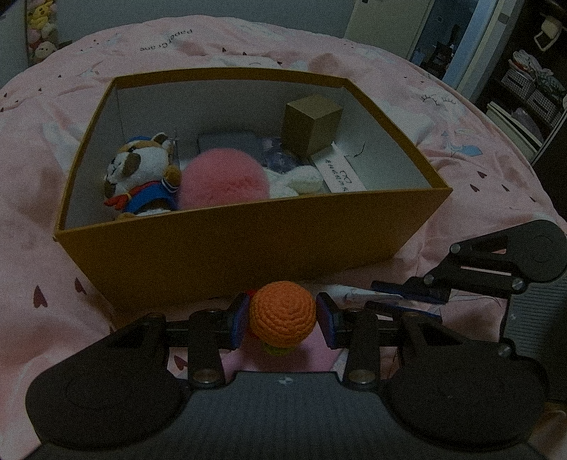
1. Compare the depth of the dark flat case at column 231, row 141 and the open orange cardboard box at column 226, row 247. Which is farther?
the dark flat case
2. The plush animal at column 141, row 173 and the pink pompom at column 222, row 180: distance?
6.2 cm
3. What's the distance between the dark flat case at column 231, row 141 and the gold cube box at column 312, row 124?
9.9 cm
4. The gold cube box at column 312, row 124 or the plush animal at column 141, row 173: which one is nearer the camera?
the plush animal
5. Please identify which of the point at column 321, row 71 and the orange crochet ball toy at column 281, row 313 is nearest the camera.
the orange crochet ball toy at column 281, row 313
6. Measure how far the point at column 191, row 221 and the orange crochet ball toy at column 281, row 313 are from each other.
6.8 cm
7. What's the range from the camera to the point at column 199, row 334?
8.3 cm
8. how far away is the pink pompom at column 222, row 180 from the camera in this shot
18.1 cm
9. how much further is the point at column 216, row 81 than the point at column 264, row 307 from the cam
11.4 cm
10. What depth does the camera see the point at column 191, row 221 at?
13.1 cm
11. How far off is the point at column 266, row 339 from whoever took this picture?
14.2 cm
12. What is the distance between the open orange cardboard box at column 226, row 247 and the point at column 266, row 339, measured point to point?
6.0 cm
